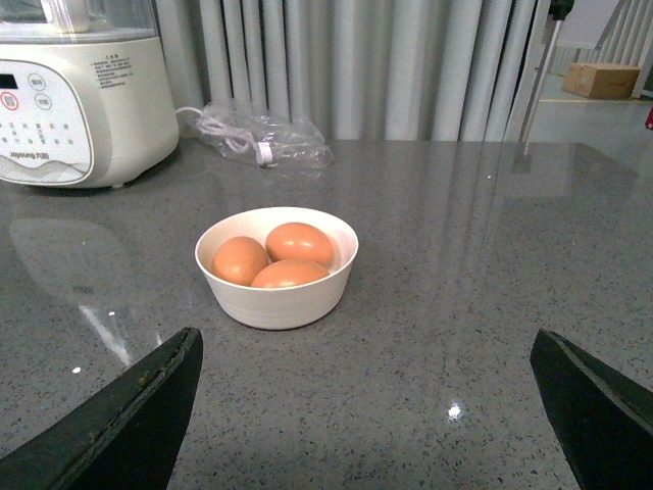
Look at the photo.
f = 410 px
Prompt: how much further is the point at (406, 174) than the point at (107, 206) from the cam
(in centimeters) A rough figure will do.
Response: roughly 10 cm

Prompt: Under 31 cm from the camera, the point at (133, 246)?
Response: no

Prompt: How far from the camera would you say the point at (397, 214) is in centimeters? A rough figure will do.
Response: roughly 45 cm

